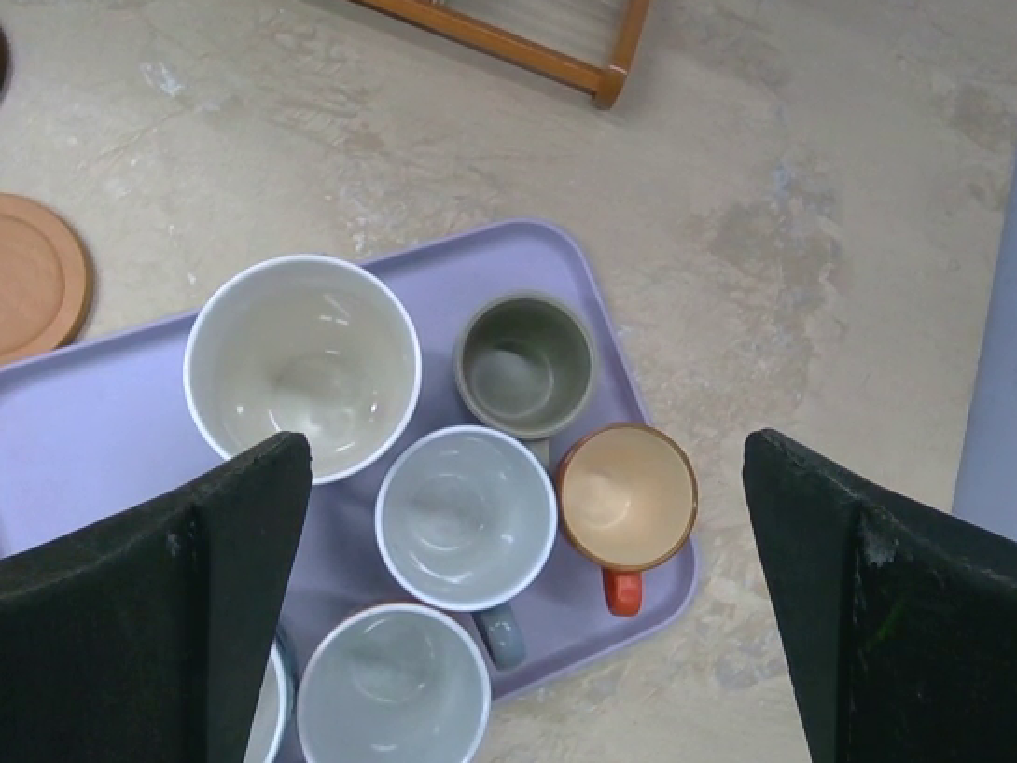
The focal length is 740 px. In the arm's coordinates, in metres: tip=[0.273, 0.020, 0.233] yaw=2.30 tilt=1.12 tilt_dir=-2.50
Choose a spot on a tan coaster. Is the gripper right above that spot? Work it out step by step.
Tan coaster: at (6, 273)
Going straight down, the gripper lands at: (449, 491)
Error right in the image ≈ -0.207 m
Error up in the image ≈ 0.099 m
Image right, in the arm's axes = (cos(yaw), sin(yaw)) = (cos(2.30), sin(2.30)) = (-0.666, 0.746)
Image up, in the arm's axes = (-sin(yaw), cos(yaw)) = (-0.746, -0.666)
Move = error right × image right + error up × image up = -0.207 × (-0.666, 0.746) + 0.099 × (-0.746, -0.666) = (0.064, -0.220) m
Target = tip + move = (0.273, 0.020) + (0.064, -0.220) = (0.337, -0.200) m
Distance to move = √(0.064² + (-0.220)²) = 0.229 m
Lined up (within 0.02 m)? 0.229 ≥ 0.02, so no
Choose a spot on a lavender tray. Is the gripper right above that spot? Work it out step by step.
Lavender tray: at (77, 431)
Going straight down, the gripper lands at: (449, 491)
Error right in the image ≈ -0.169 m
Error up in the image ≈ 0.027 m
Image right, in the arm's axes = (cos(yaw), sin(yaw)) = (cos(2.30), sin(2.30)) = (-0.666, 0.746)
Image up, in the arm's axes = (-sin(yaw), cos(yaw)) = (-0.746, -0.666)
Move = error right × image right + error up × image up = -0.169 × (-0.666, 0.746) + 0.027 × (-0.746, -0.666) = (0.092, -0.144) m
Target = tip + move = (0.273, 0.020) + (0.092, -0.144) = (0.365, -0.124) m
Distance to move = √(0.092² + (-0.144)²) = 0.171 m
Lined up (within 0.02 m)? 0.171 ≥ 0.02, so no
